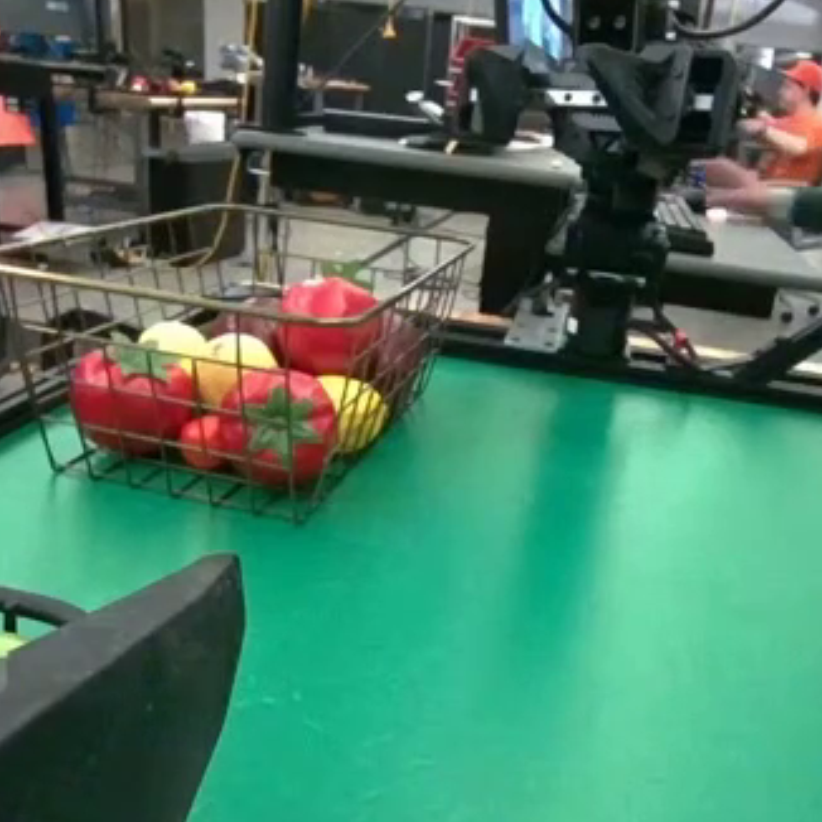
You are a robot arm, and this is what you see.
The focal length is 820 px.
Q: Before grasping, the arm should get the wider basket at [230, 434] into the image centre. Should the camera yaw left or right?
A: Left.
Q: Taking x to grow rightward, would the offset dx = x_object - x_centre for the tomato at [281, 429] be negative or positive?
A: Negative.
